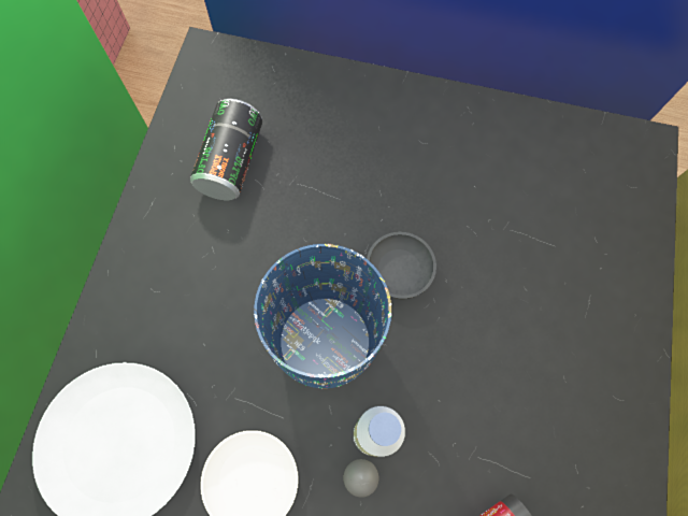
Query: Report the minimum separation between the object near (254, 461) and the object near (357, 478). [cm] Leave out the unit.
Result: 5.1
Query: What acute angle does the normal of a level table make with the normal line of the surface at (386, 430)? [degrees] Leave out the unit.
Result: 0
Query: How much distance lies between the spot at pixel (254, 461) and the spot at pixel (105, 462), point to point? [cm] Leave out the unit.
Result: 17.0
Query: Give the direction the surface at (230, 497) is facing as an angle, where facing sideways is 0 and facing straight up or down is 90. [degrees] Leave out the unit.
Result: 90
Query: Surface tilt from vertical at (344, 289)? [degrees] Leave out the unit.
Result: 5
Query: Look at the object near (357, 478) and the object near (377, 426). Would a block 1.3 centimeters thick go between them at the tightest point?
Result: no
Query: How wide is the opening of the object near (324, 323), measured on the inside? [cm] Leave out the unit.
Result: 12.8
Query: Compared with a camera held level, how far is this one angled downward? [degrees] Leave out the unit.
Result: 70
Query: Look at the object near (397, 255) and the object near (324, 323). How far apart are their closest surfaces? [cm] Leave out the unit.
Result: 2.9
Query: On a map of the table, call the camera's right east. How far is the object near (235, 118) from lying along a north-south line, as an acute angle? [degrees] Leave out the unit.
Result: 9
